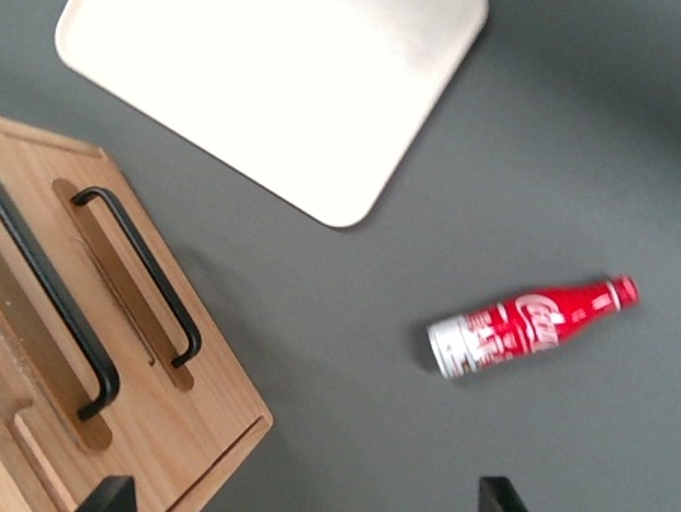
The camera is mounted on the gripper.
Depth to pixel column 277, row 183, please.
[A] 0.271m
[B] 0.125m
[C] 0.587m

[C] 0.587m

Please tell me the depth of pixel column 221, row 367 as seen from the camera.
[A] 0.556m
[B] 0.263m
[C] 0.125m

[A] 0.556m

Is pixel column 219, row 23 nearer the camera than pixel column 174, row 488, or is it the reverse?
[A] pixel column 174, row 488
[B] pixel column 219, row 23

[A] pixel column 174, row 488

Which of these is closer to the viewer: pixel column 0, row 490 or pixel column 325, row 33?
[A] pixel column 325, row 33
[B] pixel column 0, row 490

[B] pixel column 0, row 490

Between pixel column 174, row 488 and pixel column 277, row 183, what's the distance?
[A] 0.528m
[B] 0.311m
[C] 0.183m
[D] 0.108m

[B] 0.311m

dist pixel column 284, row 296 to pixel column 219, row 23?
[A] 0.279m
[B] 0.182m

[A] 0.279m

Between pixel column 221, row 367 and pixel column 0, row 490, how far is it?
[A] 0.286m
[B] 0.098m
[C] 0.167m
[D] 0.490m

[A] 0.286m

